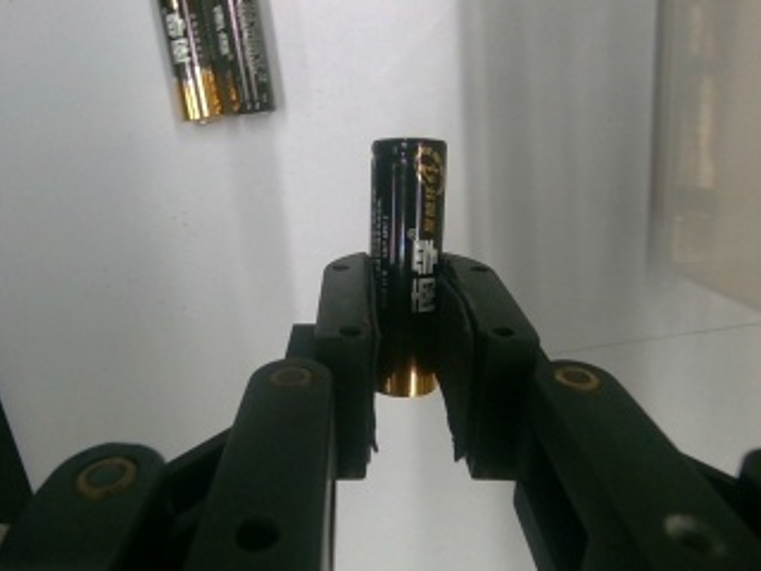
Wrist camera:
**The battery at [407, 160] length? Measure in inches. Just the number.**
1.9

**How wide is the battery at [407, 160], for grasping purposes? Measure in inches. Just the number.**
0.5

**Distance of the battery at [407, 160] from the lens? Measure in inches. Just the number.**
3.5

